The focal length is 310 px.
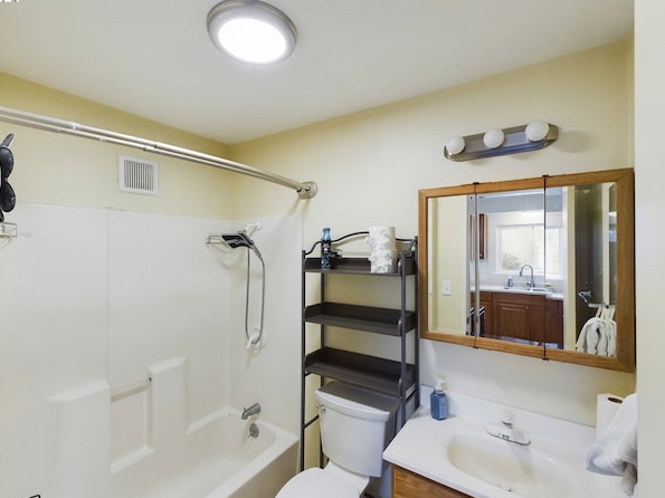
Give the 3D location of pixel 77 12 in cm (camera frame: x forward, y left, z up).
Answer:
(112, 93, 86)

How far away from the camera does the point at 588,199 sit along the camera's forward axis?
129 centimetres

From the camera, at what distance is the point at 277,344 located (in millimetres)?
2203

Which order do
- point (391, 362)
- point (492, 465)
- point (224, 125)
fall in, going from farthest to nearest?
point (224, 125)
point (391, 362)
point (492, 465)

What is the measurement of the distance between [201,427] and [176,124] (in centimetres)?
217

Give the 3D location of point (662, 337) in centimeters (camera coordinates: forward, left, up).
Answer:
(43, -45, -12)

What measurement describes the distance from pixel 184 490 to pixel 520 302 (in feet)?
7.69

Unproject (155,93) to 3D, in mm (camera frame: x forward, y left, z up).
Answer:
(1679, 963, 847)

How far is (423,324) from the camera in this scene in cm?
160

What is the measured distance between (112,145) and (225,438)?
2188mm

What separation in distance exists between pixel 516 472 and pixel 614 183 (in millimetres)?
1241

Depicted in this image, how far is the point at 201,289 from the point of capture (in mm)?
2284

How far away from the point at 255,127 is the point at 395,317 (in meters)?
1.57

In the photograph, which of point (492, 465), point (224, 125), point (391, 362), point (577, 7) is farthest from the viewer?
point (224, 125)

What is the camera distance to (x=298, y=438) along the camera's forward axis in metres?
2.03

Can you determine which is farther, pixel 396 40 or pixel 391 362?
pixel 391 362

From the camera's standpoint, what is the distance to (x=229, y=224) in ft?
8.19

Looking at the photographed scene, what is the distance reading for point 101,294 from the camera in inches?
68.7

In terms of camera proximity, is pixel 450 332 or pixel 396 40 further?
pixel 450 332

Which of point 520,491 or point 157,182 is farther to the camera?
point 157,182

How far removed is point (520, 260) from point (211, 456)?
2437 millimetres

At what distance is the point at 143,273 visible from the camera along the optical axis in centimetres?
195

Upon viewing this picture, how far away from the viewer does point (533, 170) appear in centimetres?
142
